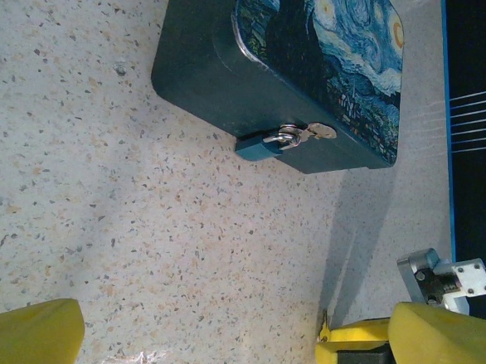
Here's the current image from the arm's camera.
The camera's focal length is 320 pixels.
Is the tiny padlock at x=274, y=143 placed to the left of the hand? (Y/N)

N

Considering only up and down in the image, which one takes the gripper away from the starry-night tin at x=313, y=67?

down

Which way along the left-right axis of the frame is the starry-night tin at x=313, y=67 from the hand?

right

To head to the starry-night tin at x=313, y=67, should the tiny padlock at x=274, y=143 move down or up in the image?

up

